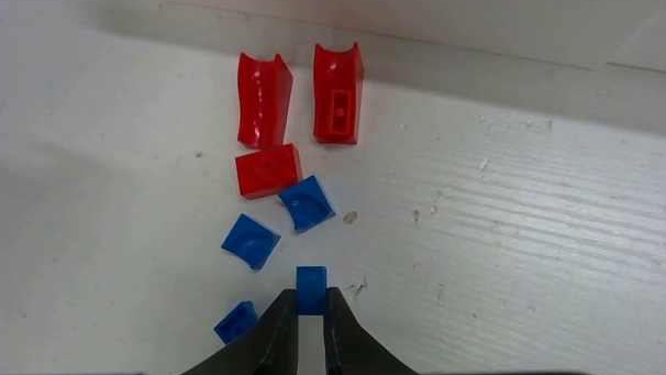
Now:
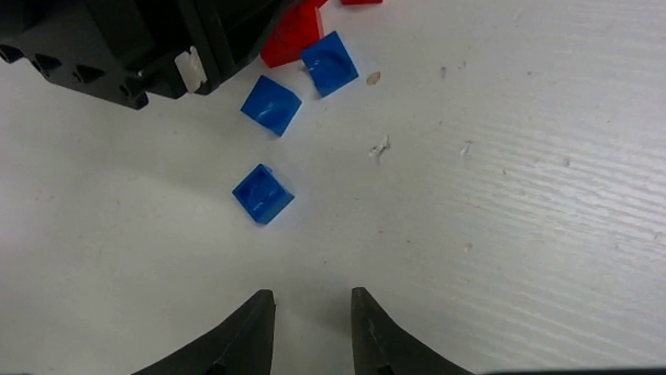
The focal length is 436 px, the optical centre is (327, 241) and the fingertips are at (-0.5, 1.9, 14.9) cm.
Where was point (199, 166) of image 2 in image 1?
[179, 295]
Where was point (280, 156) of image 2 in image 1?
[259, 287]
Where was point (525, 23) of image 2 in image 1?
[490, 175]
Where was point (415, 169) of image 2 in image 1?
[392, 309]
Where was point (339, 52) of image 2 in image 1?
[317, 196]
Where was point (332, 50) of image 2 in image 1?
[310, 194]
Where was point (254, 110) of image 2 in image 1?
[234, 247]
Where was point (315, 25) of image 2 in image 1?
[294, 168]
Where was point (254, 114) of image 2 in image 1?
[234, 250]
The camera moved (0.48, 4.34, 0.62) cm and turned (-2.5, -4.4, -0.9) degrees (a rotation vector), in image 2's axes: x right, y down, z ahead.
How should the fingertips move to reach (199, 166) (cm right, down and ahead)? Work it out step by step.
Same point in image 1: (179, 295)
Lens distortion: small
With the camera's turn undone = (179, 295) rotated by (2.5, 4.4, 0.9) degrees = (215, 273)
Disparity in y = 273 - 166 = 107 px
Pixels from centre = 273 - 241 = 32 px
Depth = (focal length * move down - pixels from centre * move ahead) / disparity = (436 * 4.34 - 32 * 0.62) / 107 = (1892.24 - 19.84) / 107 = 1872.4 / 107 = 17.5 cm
Right of the camera = (x - centre x) * depth / focal length = (199 - 327) * 17.5 / 436 = -5.1 cm
Down from the camera = (y - centre y) * depth / focal length = (166 - 241) * 17.5 / 436 = -3.0 cm
Offset = (right, down, depth) - fingertips = (-5.1, -3.0, 17.5) - (-0.5, 1.9, 14.9) = (-4.6, -4.9, 2.6) cm
Between the fingers? no
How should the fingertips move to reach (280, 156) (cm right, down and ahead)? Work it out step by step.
Same point in image 1: (259, 287)
Lens distortion: small
With the camera's turn undone = (259, 287) rotated by (2.5, 4.4, 0.9) degrees = (293, 267)
Disparity in y = 267 - 156 = 111 px
Pixels from centre = 267 - 241 = 26 px
Depth = (focal length * move down - pixels from centre * move ahead) / disparity = (436 * 4.34 - 26 * 0.62) / 111 = (1892.24 - 16.12) / 111 = 1876.12 / 111 = 16.9 cm
Right of the camera = (x - centre x) * depth / focal length = (280 - 327) * 16.9 / 436 = -1.8 cm
Down from the camera = (y - centre y) * depth / focal length = (156 - 241) * 16.9 / 436 = -3.3 cm
Offset = (right, down, depth) - fingertips = (-1.8, -3.3, 16.9) - (-0.5, 1.9, 14.9) = (-1.3, -5.2, 2.0) cm
Between the fingers? no
